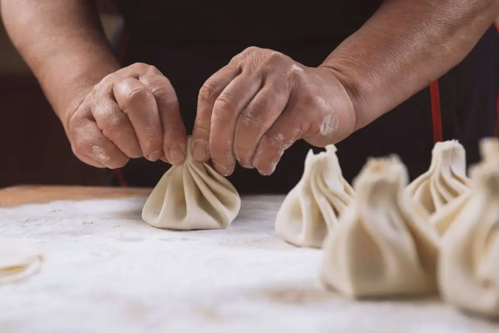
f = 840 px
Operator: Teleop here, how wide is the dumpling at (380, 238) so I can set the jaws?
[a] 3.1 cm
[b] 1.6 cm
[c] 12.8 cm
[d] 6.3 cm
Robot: d
